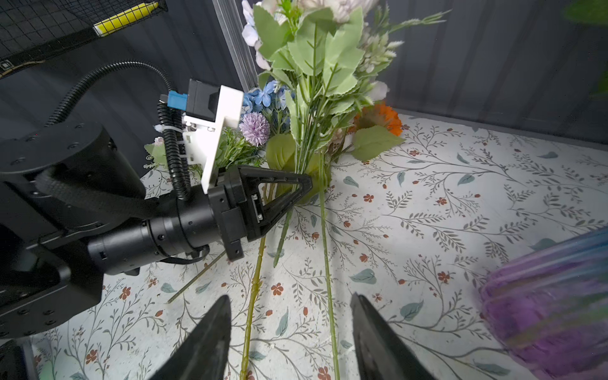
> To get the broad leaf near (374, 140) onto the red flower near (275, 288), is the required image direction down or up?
down
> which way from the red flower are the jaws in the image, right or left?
right
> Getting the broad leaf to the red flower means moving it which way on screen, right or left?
left
